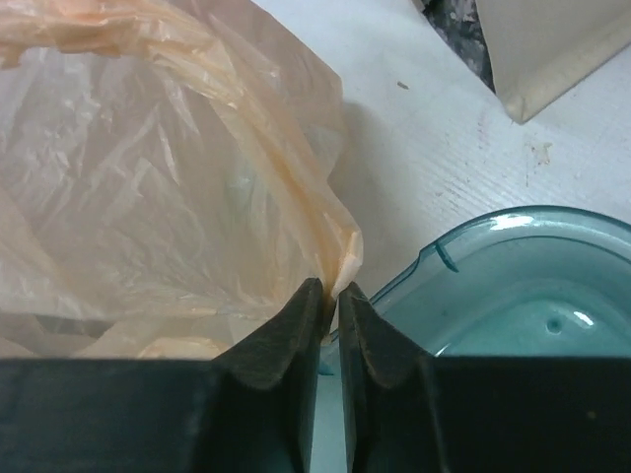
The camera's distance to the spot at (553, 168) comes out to 11 in.
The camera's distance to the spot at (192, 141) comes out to 9 in.
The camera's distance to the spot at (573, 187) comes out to 11 in.
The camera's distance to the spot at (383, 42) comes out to 14 in.
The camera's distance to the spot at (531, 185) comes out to 11 in.
